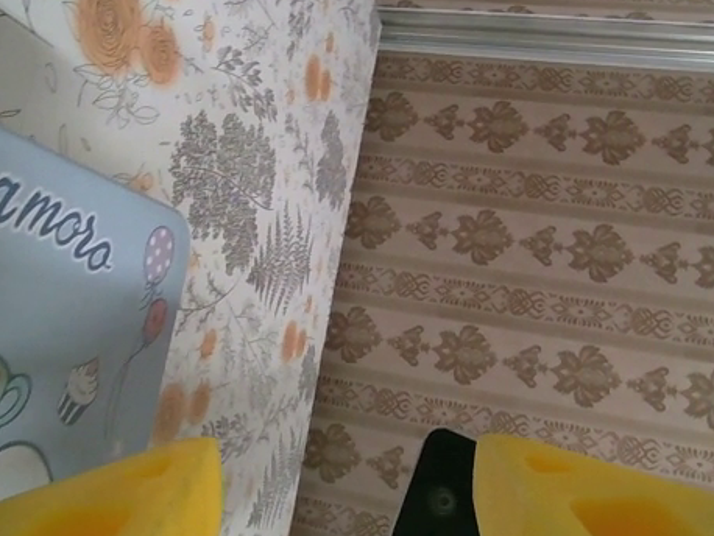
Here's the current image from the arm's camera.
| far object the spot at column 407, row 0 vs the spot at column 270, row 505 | The spot at column 407, row 0 |
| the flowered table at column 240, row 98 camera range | 38 centimetres |
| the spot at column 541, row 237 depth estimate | 72 centimetres |
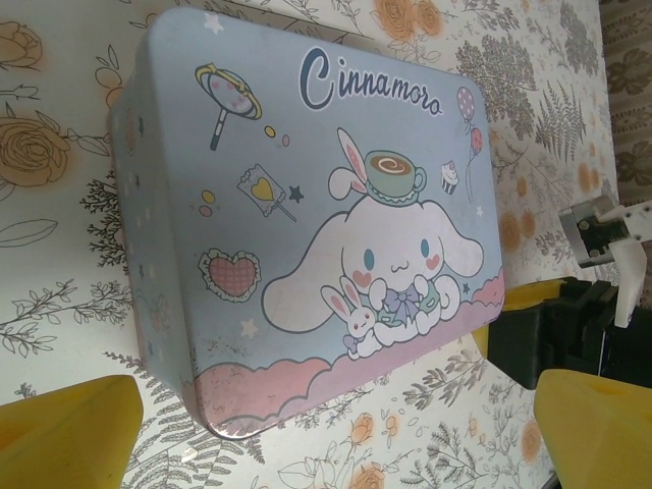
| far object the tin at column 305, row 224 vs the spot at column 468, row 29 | The spot at column 468, row 29 |
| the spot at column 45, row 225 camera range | 15 centimetres |
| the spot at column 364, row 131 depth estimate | 15 centimetres |
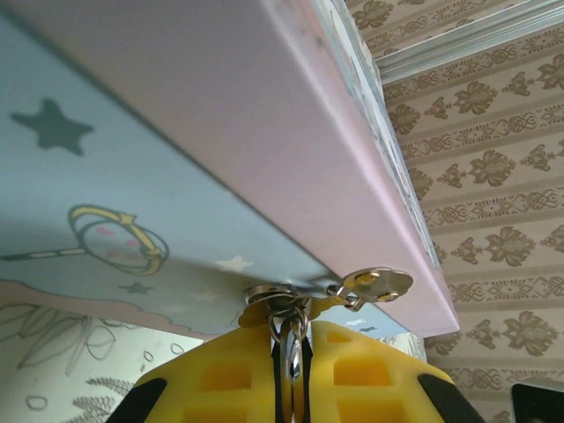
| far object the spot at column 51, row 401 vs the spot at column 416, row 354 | The spot at column 416, row 354 |
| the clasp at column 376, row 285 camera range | 8 centimetres |
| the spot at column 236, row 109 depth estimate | 4 centimetres |
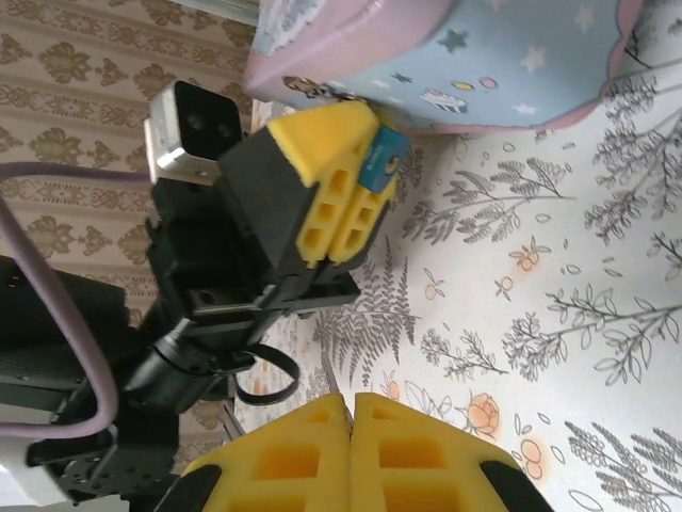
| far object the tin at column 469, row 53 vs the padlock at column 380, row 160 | The padlock |
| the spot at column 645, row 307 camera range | 12 centimetres |
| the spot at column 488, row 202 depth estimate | 19 centimetres |
